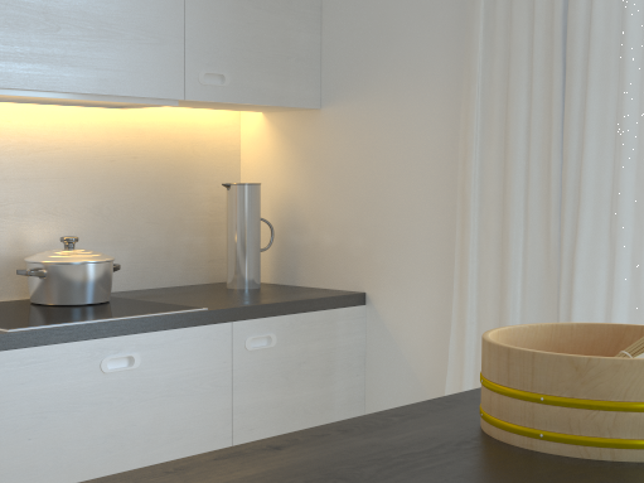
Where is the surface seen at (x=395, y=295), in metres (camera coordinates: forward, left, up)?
(3.55, -0.23, -0.17)

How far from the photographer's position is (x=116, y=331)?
288cm

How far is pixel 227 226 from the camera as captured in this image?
12.3 feet

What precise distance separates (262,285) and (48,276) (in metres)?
0.90

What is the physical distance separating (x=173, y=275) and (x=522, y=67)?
1389 millimetres

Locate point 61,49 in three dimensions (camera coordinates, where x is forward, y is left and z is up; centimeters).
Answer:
(296, 70, 51)

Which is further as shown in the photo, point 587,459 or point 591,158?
point 591,158

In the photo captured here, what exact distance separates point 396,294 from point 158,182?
88cm

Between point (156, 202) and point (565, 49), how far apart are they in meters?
1.44

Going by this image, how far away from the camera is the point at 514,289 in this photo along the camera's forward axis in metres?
3.14

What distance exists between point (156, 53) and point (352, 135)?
2.46 feet

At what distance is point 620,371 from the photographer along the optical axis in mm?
1479

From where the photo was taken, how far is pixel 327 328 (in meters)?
3.50

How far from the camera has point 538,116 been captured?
3103mm

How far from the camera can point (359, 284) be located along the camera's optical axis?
12.0 feet

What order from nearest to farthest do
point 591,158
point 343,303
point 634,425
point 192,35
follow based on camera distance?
point 634,425 < point 591,158 < point 192,35 < point 343,303

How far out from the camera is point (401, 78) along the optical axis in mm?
3504

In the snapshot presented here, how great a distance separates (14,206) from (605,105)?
67.7 inches

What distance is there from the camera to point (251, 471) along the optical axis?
1.42 m

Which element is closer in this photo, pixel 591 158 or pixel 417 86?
pixel 591 158

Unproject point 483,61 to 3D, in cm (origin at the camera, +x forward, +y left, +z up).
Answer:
(324, -46, 52)

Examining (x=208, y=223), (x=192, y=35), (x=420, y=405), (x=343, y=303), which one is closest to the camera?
(x=420, y=405)

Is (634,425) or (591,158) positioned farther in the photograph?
(591,158)
